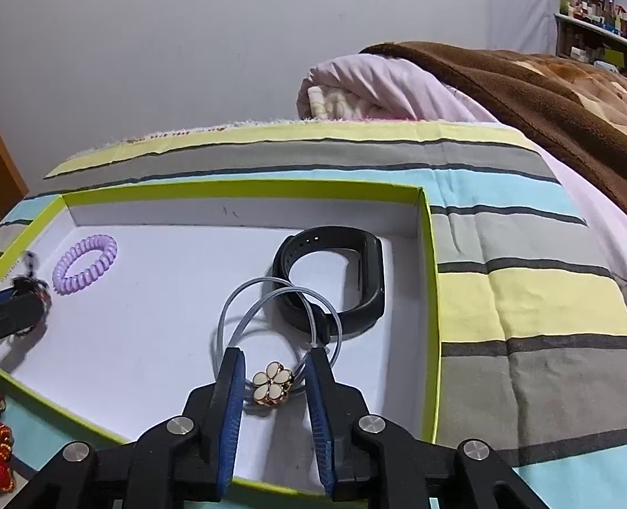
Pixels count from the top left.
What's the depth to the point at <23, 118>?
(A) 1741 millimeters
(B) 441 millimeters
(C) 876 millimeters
C

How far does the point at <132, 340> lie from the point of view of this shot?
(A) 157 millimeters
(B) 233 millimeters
A

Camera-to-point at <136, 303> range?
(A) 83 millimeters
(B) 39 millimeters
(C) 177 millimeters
C

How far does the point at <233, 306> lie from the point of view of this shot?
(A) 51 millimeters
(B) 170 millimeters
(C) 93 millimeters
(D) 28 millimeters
B

